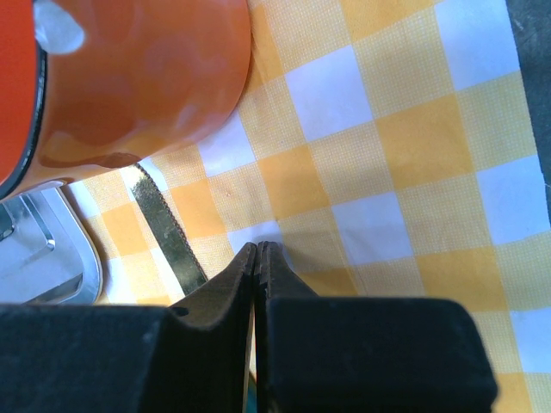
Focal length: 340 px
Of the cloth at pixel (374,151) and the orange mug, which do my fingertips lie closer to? the cloth
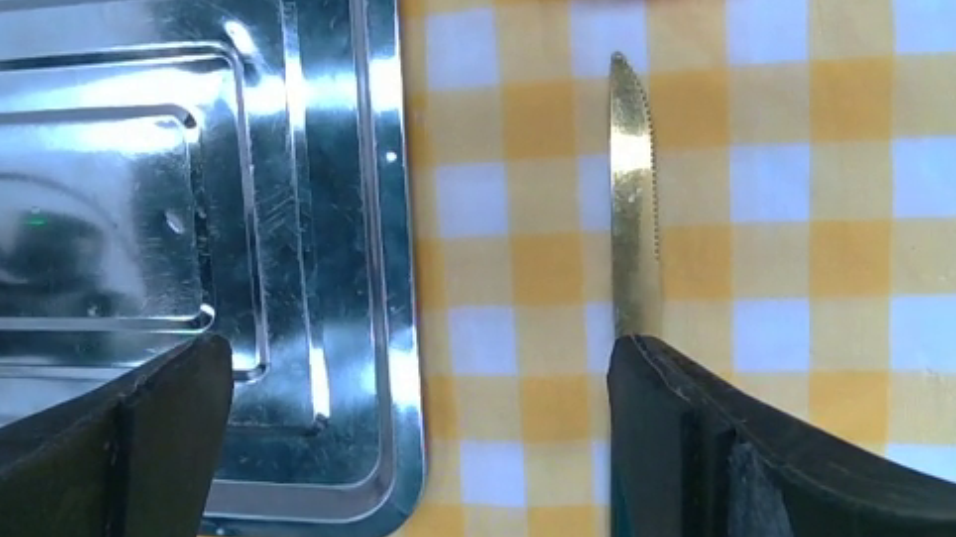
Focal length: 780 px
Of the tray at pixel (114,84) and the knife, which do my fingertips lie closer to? the knife
